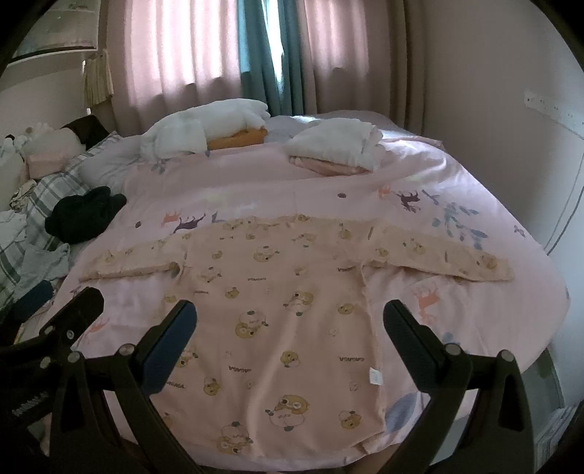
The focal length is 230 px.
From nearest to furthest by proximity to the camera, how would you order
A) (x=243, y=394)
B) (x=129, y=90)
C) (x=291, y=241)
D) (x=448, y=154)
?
1. (x=243, y=394)
2. (x=291, y=241)
3. (x=448, y=154)
4. (x=129, y=90)

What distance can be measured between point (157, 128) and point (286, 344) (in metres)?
0.88

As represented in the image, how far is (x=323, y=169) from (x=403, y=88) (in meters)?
1.18

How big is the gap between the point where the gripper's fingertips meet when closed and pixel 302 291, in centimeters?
21.6

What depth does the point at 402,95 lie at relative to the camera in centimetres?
117.2

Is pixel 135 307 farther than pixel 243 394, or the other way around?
pixel 135 307

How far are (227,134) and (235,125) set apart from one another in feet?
0.16

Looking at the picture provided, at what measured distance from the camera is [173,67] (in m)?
1.02

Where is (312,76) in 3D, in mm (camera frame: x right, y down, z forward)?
(134, -1001, 1117)

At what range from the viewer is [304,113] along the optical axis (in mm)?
1259

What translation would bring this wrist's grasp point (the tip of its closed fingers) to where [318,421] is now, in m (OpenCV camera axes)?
(0.030, 0.164, 0.059)

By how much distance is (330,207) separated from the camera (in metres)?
0.53

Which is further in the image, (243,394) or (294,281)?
(294,281)

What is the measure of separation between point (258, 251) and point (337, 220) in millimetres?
185

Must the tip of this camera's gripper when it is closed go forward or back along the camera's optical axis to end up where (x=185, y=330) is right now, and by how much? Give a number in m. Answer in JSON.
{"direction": "back", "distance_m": 0.037}

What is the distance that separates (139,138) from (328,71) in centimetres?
119.2

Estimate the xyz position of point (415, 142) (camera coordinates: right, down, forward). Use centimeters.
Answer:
(50.1, -39.3, 75.0)

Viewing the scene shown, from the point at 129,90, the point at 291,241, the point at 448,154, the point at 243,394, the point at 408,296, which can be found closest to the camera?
the point at 243,394

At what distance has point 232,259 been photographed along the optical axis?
41.0 centimetres

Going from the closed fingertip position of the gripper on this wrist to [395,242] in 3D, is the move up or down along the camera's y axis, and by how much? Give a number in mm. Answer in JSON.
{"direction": "up", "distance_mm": 31}

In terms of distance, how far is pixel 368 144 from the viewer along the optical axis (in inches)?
23.32

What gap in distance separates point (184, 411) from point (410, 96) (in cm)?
183.6

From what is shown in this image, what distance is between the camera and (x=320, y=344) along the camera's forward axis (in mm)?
269

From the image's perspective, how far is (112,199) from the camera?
24.66 inches

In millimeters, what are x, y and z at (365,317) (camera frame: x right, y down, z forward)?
(105, 109, 293)

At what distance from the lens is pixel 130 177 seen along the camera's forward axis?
725mm

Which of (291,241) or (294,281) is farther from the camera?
(291,241)
